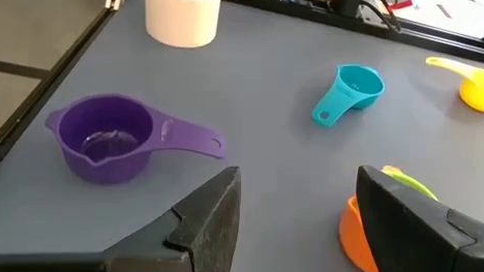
The blue cup at pixel (354, 77) lies roughly 38.7 centimetres from the fingertips.
The off-center distance of the purple plastic cup at pixel (110, 129) from the gripper centerline is 17.0 centimetres to the left.
For the fingertips to be even with the purple plastic cup at pixel (110, 129), the arm must advance 20.9 centimetres.
